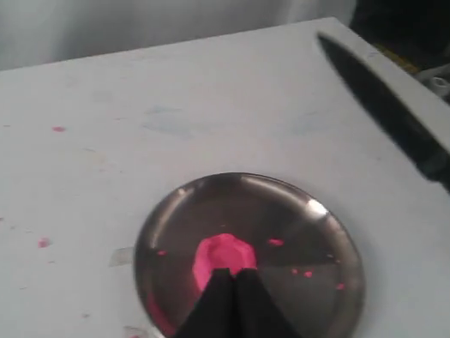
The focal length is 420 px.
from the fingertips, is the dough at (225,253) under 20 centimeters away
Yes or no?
no
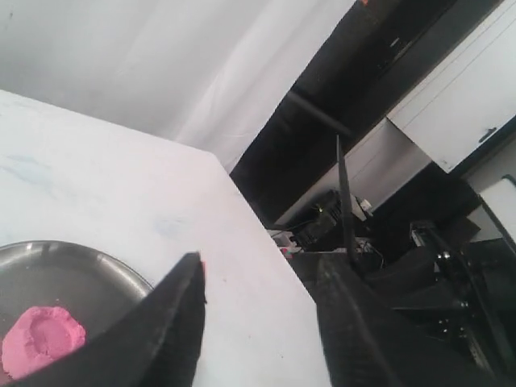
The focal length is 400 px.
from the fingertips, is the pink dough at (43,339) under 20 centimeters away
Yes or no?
no
